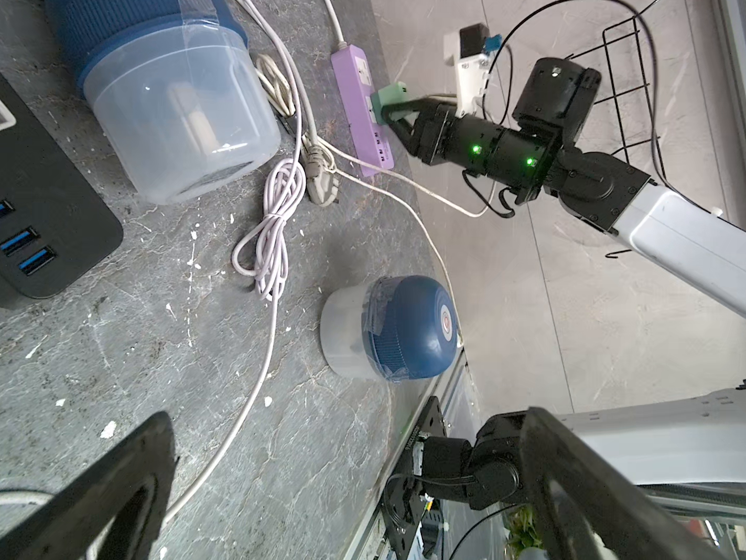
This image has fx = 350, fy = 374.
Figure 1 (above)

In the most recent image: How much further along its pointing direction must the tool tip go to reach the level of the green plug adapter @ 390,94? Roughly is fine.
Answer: 422 mm
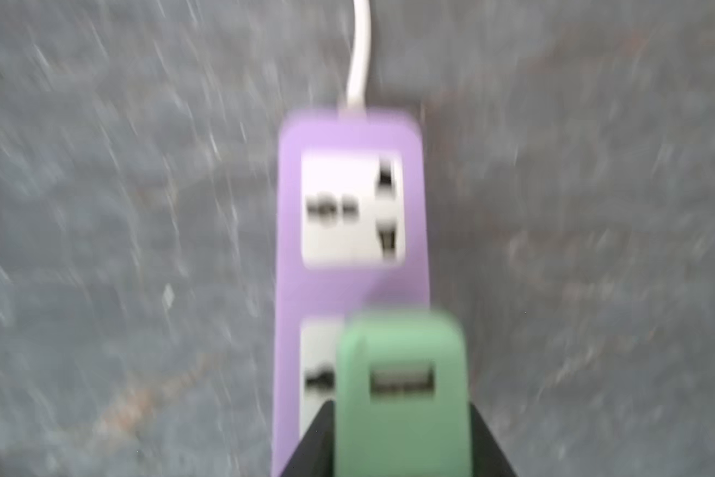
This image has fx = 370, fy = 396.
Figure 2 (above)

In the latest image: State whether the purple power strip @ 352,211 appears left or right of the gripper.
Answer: Left
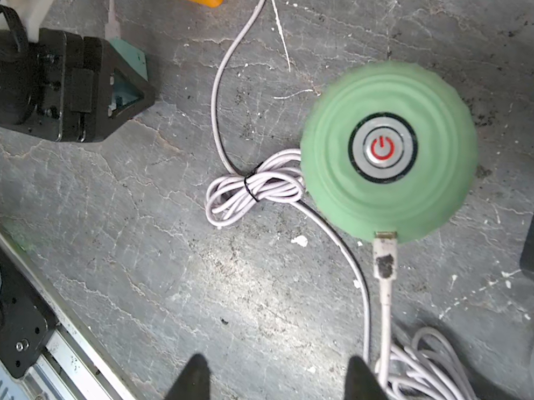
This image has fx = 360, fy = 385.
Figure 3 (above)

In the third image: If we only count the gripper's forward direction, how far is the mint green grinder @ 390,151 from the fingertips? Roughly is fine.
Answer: 81 mm
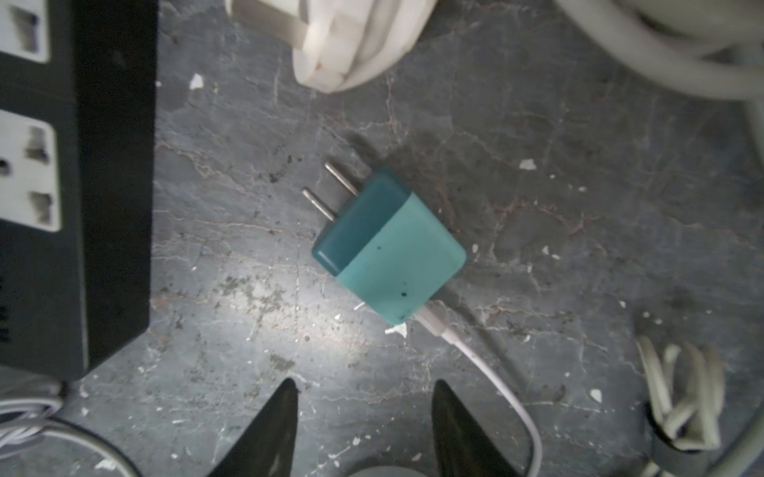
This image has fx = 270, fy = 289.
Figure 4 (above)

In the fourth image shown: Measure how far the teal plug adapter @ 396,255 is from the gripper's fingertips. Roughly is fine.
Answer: 46 mm
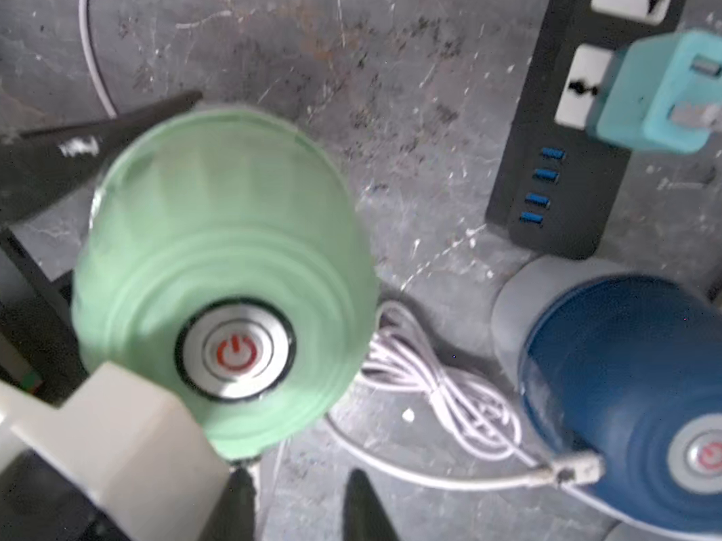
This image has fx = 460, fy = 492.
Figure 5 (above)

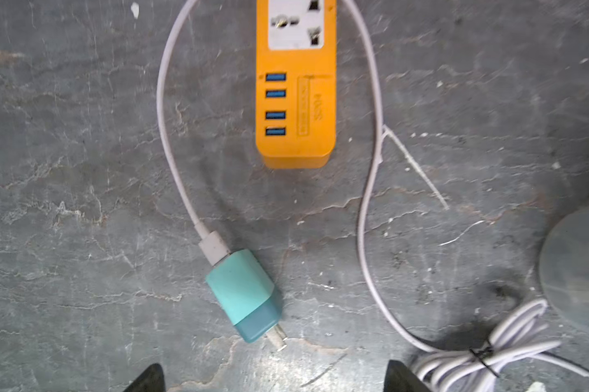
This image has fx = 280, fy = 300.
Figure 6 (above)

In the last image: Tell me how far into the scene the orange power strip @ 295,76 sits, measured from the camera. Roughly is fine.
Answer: 169 mm
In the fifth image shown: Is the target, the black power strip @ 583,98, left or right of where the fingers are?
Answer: Right
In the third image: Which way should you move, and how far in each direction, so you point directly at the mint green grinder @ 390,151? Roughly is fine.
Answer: Right 46 mm, up 22 mm
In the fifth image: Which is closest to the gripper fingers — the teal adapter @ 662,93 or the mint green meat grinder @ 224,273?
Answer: The mint green meat grinder
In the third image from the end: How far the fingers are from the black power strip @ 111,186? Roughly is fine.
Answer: 119 mm
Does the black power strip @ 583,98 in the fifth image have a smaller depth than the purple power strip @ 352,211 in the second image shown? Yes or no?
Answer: No
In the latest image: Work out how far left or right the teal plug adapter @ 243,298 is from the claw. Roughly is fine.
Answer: Left 18 mm
